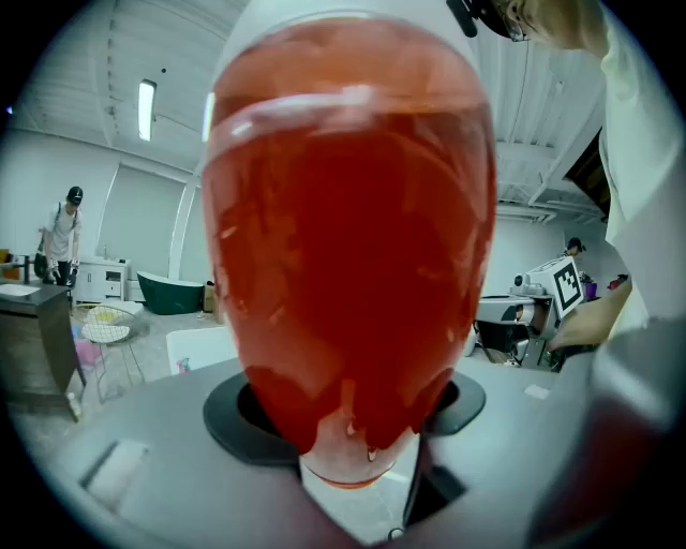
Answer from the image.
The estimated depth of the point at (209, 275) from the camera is 2917 mm.
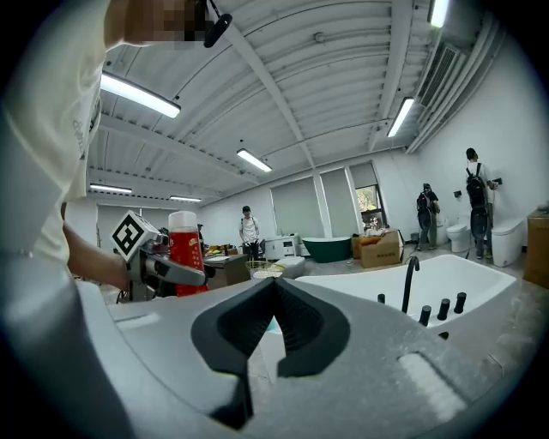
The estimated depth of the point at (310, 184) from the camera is 3774 mm.
